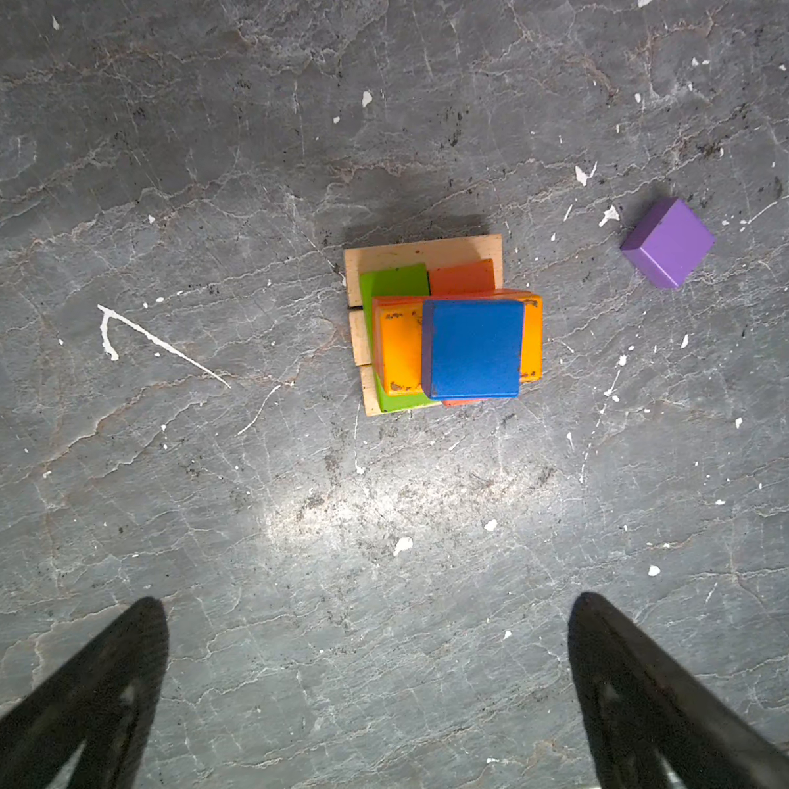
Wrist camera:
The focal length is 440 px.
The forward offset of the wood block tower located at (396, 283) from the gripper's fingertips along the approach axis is 0.127 m.
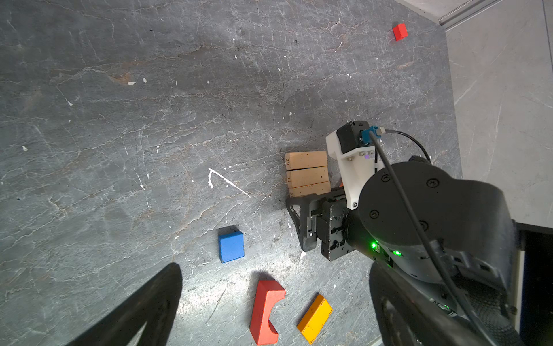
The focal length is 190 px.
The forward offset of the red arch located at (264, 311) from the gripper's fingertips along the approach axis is 0.083 m.
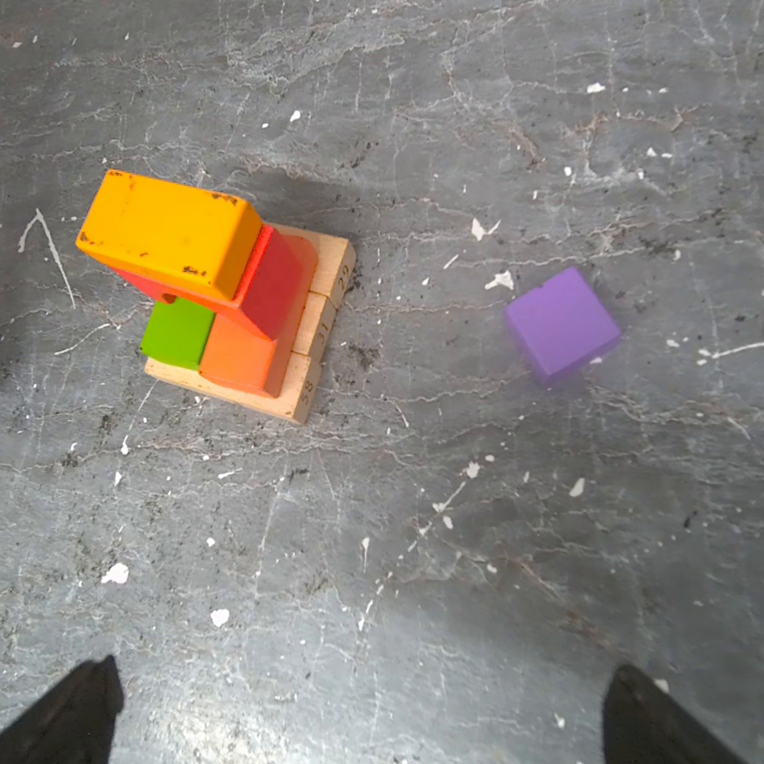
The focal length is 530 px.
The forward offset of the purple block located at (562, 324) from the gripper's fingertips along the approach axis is 0.114 m.
